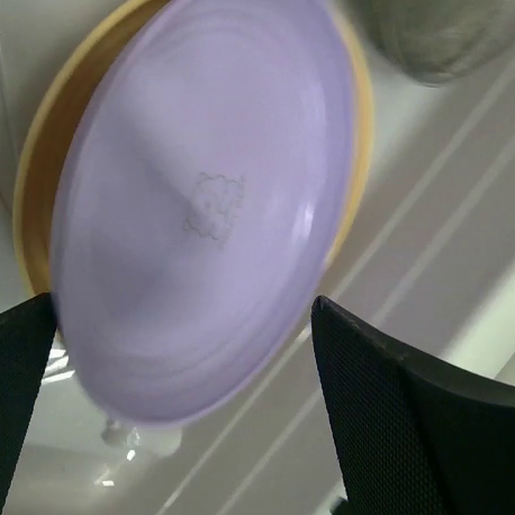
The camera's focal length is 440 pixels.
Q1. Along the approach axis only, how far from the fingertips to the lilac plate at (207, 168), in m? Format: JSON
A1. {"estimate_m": 0.067}

